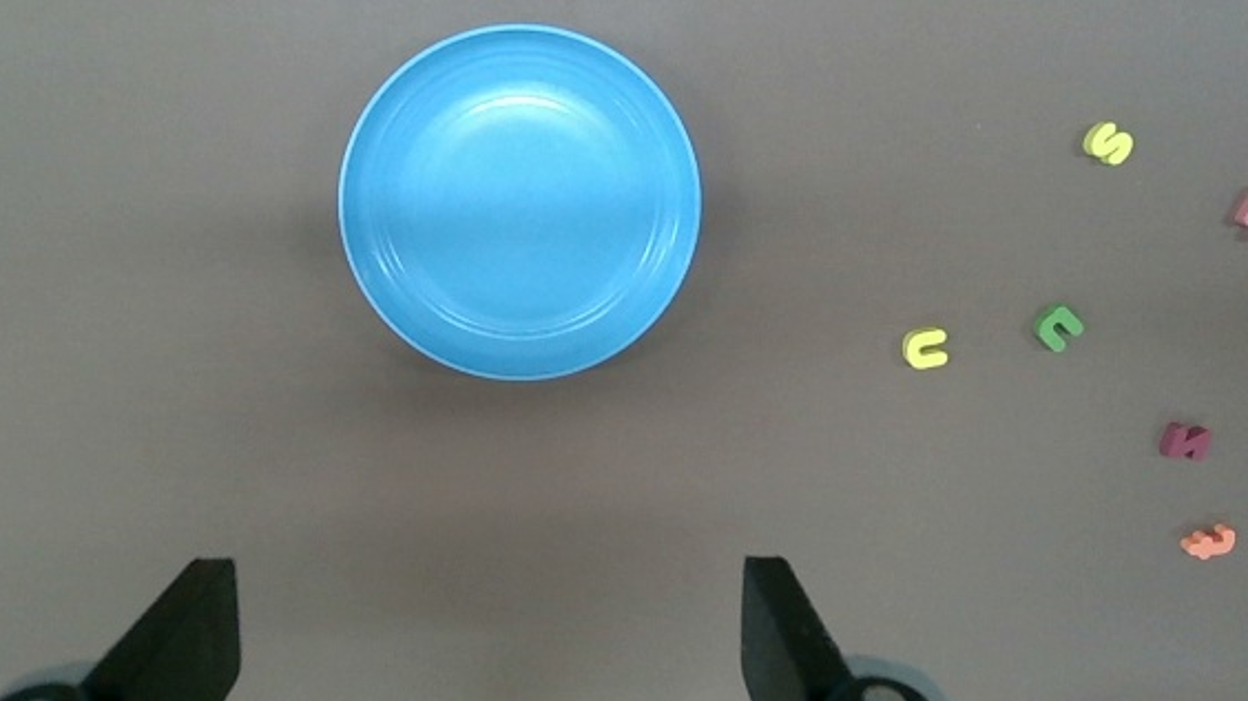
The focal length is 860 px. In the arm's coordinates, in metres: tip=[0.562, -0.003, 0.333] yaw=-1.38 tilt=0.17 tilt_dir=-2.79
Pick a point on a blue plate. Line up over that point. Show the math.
Blue plate: at (523, 193)
Where the gripper would land: (510, 214)
Gap right in the picture ≈ 0.007 m
Gap up in the picture ≈ 0.011 m
Picture right, in the arm's axes = (cos(yaw), sin(yaw)) = (cos(-1.38), sin(-1.38)) = (0.190, -0.982)
Picture up, in the arm's axes = (-sin(yaw), cos(yaw)) = (0.982, 0.190)
Move = gap right * picture right + gap up * picture up = 0.007 * (0.190, -0.982) + 0.011 * (0.982, 0.190) = (0.012, -0.005) m
New position = tip + move = (0.562, -0.003) + (0.012, -0.005) = (0.574, -0.008) m
Distance to move = sqrt(0.012^2 + (-0.005)^2) = 0.013 m
Already lined up (within 0.02 m)? 0.013 < 0.02, so yes
